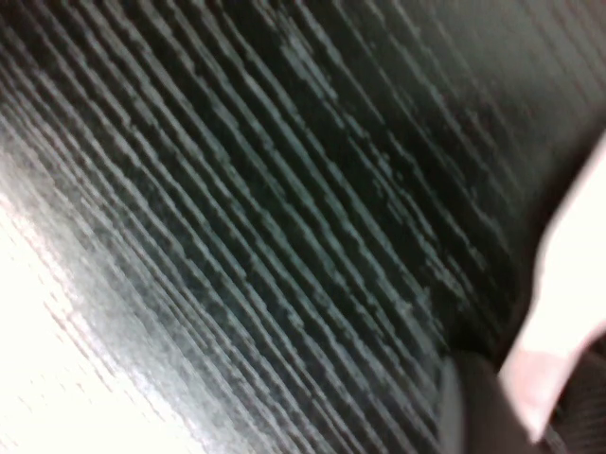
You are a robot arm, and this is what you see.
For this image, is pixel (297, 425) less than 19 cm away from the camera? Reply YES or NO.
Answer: YES.
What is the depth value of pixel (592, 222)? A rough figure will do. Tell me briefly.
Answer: Pixel (592, 222) sits about 11 cm away.
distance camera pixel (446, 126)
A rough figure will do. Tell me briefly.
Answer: 11 cm or so.
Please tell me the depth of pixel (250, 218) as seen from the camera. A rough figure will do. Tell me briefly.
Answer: I'd estimate 12 cm.
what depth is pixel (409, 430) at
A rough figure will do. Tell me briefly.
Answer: Maybe 13 cm.
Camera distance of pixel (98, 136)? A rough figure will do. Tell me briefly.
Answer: It's about 12 cm away.
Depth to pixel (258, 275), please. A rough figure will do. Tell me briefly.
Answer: Maybe 12 cm.
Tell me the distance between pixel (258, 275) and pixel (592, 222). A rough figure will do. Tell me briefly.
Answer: Estimated: 7 cm.
